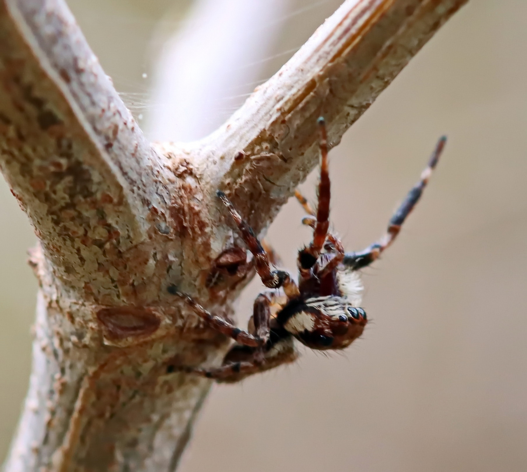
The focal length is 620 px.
Could you estimate how far the jumping spider at pixel (312, 294) is from the camera, in cm?
approximately 2.1 cm
What is the distance between the camera and point (68, 379), in cm?
approximately 1.7 cm
Depth estimate for point (91, 162), please. (in cm)
approximately 1.4 cm
